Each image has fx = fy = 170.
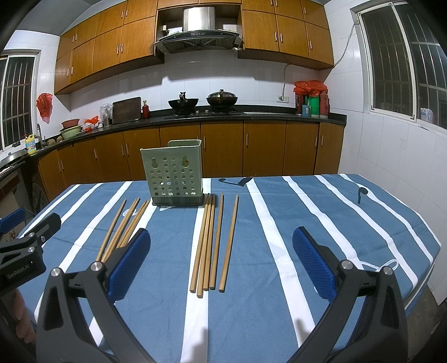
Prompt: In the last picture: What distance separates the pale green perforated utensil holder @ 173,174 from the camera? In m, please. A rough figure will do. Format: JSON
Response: {"estimate_m": 0.4}

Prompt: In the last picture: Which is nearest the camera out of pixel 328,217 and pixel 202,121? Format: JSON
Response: {"estimate": "pixel 328,217"}

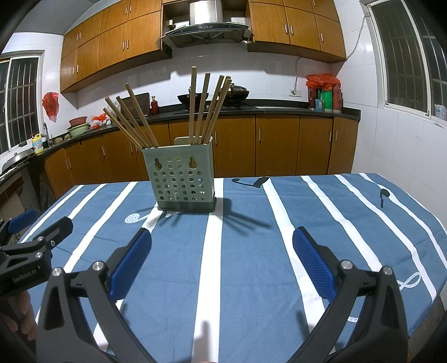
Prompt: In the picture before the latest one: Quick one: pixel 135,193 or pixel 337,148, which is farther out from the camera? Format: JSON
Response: {"estimate": "pixel 337,148"}

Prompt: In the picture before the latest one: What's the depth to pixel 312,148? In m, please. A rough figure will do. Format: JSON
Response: {"estimate_m": 1.6}

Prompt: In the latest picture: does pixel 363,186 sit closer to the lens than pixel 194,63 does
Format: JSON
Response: {"estimate": true}

